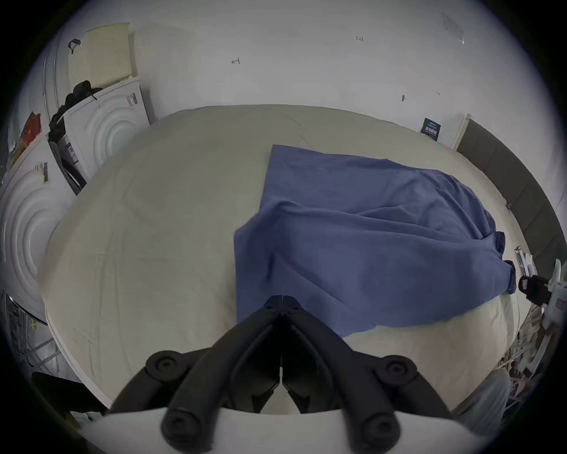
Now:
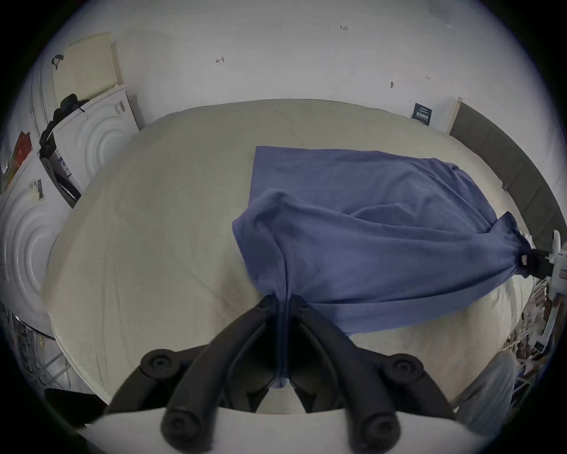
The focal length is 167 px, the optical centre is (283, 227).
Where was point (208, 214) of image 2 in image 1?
[217, 213]
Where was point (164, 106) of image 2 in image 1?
[175, 103]
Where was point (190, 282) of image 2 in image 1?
[194, 281]
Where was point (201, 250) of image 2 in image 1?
[208, 249]
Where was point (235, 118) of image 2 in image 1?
[247, 120]
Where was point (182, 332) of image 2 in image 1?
[181, 332]
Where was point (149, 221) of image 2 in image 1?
[154, 215]
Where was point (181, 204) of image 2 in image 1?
[188, 200]
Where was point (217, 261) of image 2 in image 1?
[223, 261]
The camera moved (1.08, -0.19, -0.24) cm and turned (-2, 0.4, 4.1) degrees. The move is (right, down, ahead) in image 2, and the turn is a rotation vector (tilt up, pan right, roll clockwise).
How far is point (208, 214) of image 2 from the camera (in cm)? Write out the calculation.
In image 1: (217, 213)
Lens distortion: small
With the camera's turn undone = (217, 213) rotated by (2, -0.4, -4.1) degrees = (214, 212)
Shift in x = 214 - 208 = 6 px, too small to triangulate
Depth: about 22.4 cm
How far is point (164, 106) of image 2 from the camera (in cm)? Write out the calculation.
In image 1: (175, 103)
Lens distortion: too large to triangulate
Depth: about 69.8 cm
